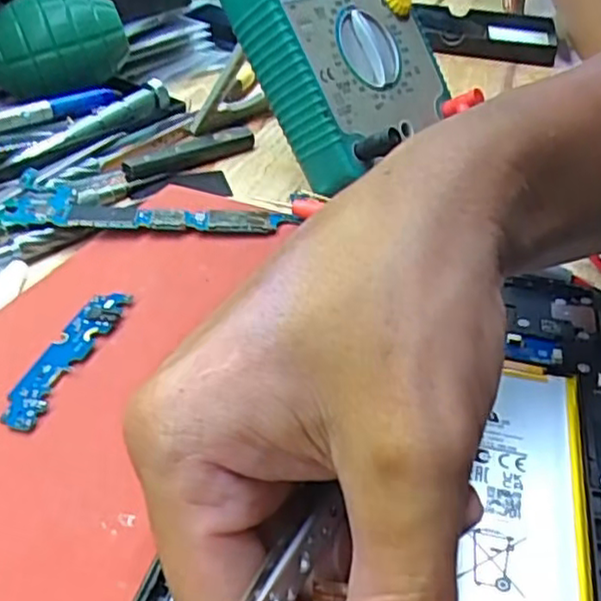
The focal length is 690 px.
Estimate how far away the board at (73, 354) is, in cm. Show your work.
Endpoints: (118, 293), (7, 427)
Real size ≈ 6.1 cm
Apparent size = √((118 - 7)² + (427 - 293)²) = 174 px
Depth = focal length × real size / apparent size = 690 × 6.1 / 174 = 24.2 cm
